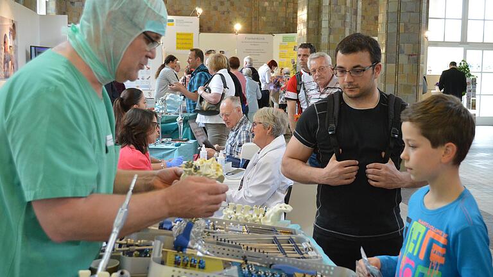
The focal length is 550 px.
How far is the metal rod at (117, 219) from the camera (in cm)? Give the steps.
Edge pixels: (134, 175), (97, 276)
Actual size: about 23.7 cm
Size in the image = sqrt((134 - 97)^2 + (276 - 175)^2) = 108 px
Distance from the camera = focal length * actual size / size in the image = 550 * 23.7 / 108 = 120.7 cm
